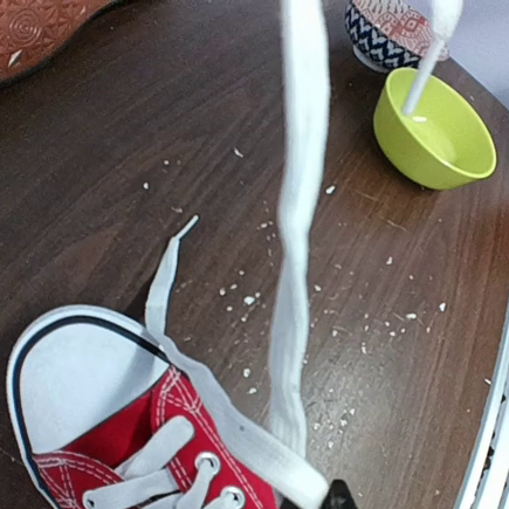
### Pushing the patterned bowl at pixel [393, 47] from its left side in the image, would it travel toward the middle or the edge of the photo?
The edge

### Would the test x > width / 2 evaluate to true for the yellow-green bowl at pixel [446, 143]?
Yes

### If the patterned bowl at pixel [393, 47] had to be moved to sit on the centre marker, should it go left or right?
Left

